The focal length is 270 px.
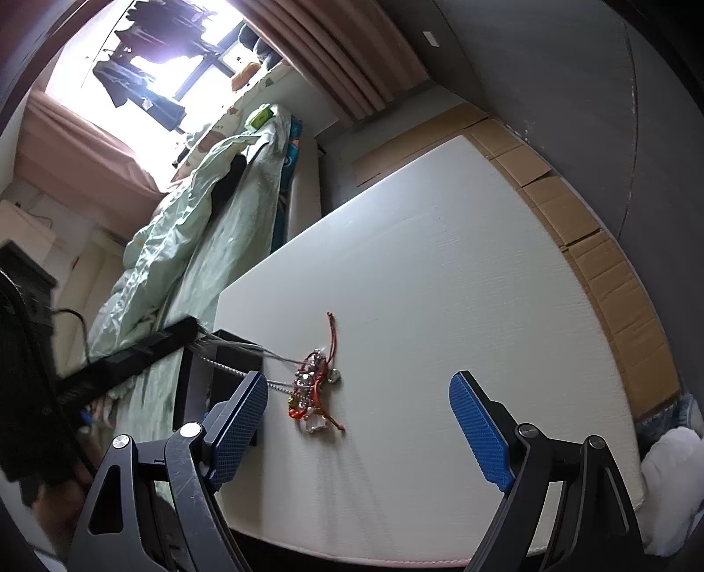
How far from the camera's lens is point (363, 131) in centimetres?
130.6

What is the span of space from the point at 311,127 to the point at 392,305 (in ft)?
5.328

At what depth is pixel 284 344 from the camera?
266 mm

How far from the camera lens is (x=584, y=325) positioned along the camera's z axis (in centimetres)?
11.1

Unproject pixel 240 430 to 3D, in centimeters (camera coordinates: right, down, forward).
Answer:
(-4.2, 4.6, 8.4)

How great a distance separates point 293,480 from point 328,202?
1.157m

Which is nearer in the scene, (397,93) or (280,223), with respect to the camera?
(280,223)

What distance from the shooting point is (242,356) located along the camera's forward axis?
0.849 ft

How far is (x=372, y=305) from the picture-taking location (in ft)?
0.715

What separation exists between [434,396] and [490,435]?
8.6 centimetres

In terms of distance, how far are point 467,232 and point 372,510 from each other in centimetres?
21.0

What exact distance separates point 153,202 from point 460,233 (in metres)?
2.101

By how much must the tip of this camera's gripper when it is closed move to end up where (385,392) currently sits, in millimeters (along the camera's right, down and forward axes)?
(19, 24, 49)

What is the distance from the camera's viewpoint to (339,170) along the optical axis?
124.2cm

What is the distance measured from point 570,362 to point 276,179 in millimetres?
865

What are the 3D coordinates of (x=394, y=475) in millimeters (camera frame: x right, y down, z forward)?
(25, 109, 146)

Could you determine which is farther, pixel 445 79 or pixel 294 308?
pixel 445 79

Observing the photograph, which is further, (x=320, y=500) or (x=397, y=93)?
(x=397, y=93)

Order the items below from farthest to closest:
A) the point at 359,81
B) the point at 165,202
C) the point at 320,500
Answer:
the point at 165,202 → the point at 359,81 → the point at 320,500

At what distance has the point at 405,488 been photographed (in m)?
0.138

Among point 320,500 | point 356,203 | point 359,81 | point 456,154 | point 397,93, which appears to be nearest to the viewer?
point 320,500

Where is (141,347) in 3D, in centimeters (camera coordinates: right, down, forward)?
(-11.5, 2.3, 11.0)

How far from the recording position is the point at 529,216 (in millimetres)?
157

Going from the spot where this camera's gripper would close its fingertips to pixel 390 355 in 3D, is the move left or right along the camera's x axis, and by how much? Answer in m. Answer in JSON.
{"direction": "right", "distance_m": 0.024}

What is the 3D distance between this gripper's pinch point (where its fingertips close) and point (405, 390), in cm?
5.6

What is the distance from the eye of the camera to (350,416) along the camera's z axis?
18.6cm

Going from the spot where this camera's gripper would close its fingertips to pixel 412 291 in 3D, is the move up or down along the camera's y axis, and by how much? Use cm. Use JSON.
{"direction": "up", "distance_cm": 4.5}
